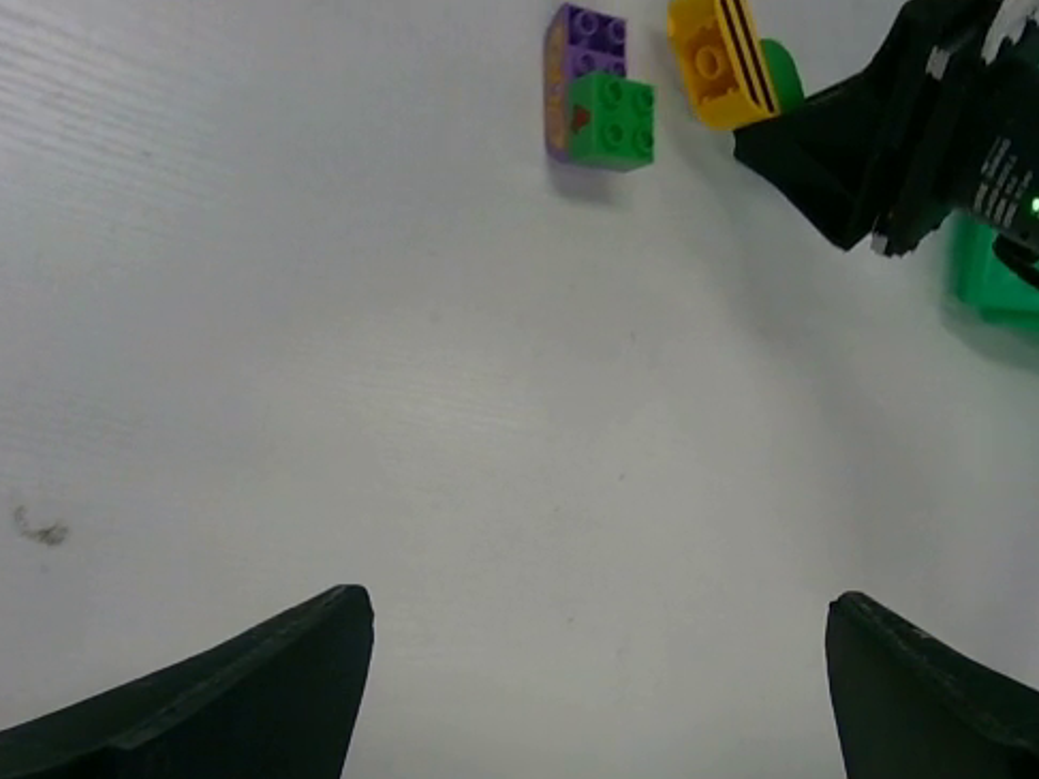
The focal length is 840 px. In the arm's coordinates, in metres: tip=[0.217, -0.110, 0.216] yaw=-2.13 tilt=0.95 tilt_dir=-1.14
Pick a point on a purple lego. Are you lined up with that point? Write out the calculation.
Purple lego: at (586, 39)
Spot straight below the gripper: (277, 494)
Gap right in the picture ≈ 0.124 m
Gap up in the picture ≈ 0.183 m
Picture right, in the arm's axes = (cos(yaw), sin(yaw)) = (cos(-2.13), sin(-2.13)) = (-0.531, -0.848)
Picture up, in the arm's axes = (-sin(yaw), cos(yaw)) = (0.848, -0.531)
Move = gap right × picture right + gap up × picture up = 0.124 × (-0.531, -0.848) + 0.183 × (0.848, -0.531) = (0.089, -0.202) m
Goal = tip + move = (0.217, -0.110) + (0.089, -0.202) = (0.306, -0.312) m
Length of the move = √(0.089² + (-0.202)²) = 0.221 m
Lined up (within 0.02 m)? 0.221 ≥ 0.02, so no
